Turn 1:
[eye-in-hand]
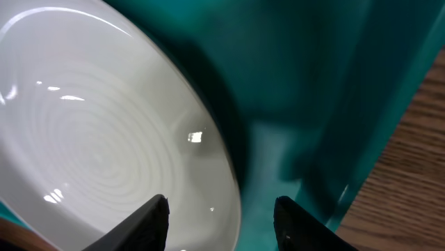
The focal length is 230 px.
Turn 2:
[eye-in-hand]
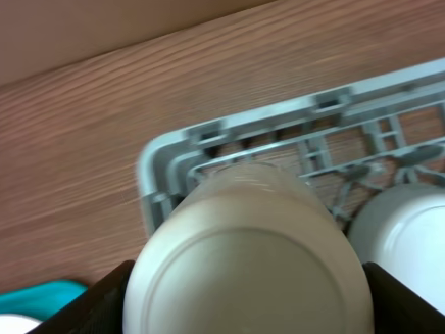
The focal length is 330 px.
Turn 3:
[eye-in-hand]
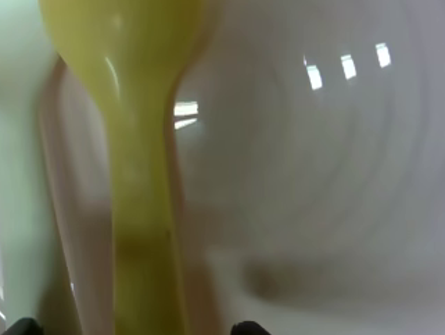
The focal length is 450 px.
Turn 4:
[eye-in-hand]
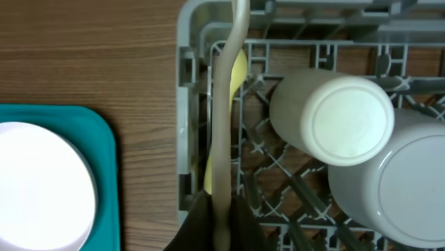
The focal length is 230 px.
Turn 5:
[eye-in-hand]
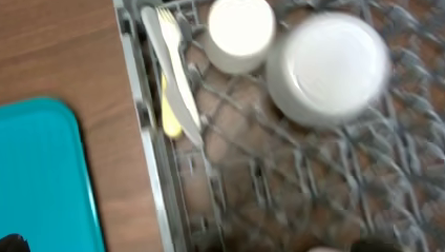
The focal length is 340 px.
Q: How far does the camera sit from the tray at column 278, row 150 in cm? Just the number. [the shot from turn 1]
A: 10.3
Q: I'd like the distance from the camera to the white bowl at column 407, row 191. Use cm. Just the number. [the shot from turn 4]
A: 16.7
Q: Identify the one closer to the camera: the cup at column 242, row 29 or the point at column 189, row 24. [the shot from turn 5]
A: cup at column 242, row 29
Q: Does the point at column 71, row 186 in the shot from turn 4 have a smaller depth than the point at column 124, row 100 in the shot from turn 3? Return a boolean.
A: False
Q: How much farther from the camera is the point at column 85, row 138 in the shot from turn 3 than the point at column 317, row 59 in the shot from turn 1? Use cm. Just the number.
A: 2.3
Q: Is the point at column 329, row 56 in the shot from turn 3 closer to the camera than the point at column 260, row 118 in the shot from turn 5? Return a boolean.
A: True
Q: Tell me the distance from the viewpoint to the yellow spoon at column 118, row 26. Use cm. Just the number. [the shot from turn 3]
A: 9.1
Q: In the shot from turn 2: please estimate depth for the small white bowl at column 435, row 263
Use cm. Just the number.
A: 20.9
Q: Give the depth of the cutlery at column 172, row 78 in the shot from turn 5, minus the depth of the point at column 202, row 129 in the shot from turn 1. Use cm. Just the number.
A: 26.1
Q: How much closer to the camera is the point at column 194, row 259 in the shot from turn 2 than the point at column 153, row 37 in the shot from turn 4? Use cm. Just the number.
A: 19.7
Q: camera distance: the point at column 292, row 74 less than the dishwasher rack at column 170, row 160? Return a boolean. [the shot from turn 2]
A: False
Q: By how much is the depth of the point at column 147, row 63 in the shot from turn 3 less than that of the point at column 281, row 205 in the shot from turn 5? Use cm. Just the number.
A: 31.1
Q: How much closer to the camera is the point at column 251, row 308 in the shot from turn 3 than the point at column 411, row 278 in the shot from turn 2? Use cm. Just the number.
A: 10.0
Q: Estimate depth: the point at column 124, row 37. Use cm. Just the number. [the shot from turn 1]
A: 10.1
